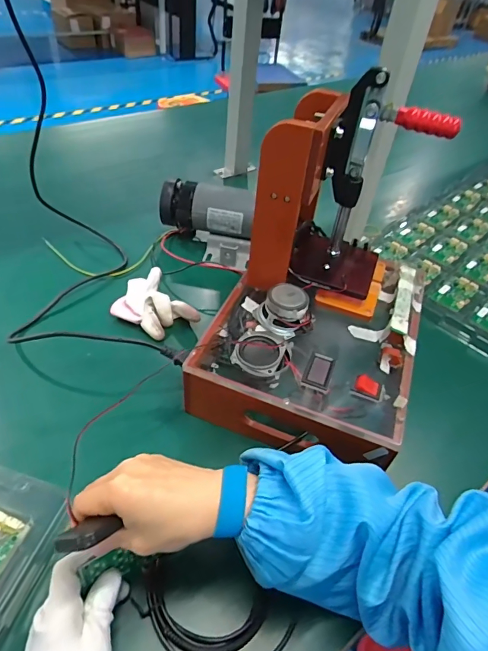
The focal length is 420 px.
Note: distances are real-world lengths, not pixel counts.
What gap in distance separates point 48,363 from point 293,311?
13.09 inches

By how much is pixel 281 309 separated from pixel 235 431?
0.497ft

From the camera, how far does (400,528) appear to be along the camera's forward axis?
32.2cm

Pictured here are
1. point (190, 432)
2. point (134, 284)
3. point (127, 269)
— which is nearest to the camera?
point (190, 432)

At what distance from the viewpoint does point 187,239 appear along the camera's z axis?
76.9cm

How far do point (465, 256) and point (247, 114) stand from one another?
1.713 feet

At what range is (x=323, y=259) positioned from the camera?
1.755 feet

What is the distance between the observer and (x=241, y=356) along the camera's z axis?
1.518 ft

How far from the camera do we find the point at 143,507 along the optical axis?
0.949 ft

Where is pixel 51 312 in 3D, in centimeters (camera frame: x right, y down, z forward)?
(-28.0, -1.9, 60.5)

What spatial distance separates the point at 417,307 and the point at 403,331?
8.9 centimetres

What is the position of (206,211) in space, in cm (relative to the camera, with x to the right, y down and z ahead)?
(-6.2, -19.1, 69.5)

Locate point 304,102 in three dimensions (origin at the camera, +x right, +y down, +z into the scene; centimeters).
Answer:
(7.1, -26.1, 48.9)

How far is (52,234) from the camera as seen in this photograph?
726 millimetres

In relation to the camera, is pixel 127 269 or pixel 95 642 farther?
pixel 127 269

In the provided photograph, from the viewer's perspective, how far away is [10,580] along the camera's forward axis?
35.5cm

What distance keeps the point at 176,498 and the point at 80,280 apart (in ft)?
1.510

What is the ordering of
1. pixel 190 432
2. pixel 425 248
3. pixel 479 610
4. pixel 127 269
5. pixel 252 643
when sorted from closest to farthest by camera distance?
pixel 479 610
pixel 252 643
pixel 190 432
pixel 127 269
pixel 425 248

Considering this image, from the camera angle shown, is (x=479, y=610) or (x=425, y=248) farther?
(x=425, y=248)

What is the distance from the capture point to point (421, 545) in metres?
0.307

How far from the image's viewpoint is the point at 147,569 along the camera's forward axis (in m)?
0.381

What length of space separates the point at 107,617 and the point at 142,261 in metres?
0.515

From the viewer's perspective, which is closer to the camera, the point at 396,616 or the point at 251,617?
the point at 396,616
